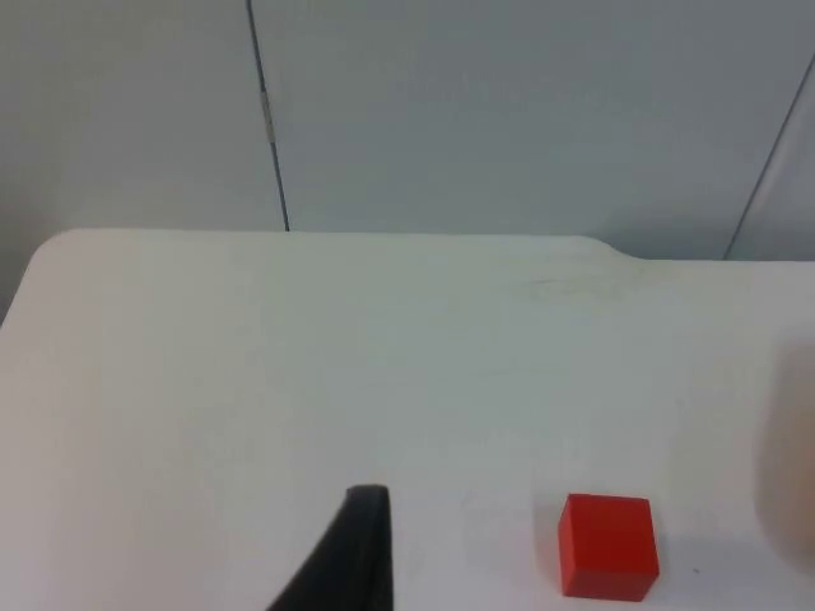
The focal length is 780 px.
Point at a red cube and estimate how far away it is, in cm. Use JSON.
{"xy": [609, 563], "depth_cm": 46.0}
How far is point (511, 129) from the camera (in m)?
0.618
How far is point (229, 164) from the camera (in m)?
0.647
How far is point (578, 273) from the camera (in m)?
0.682
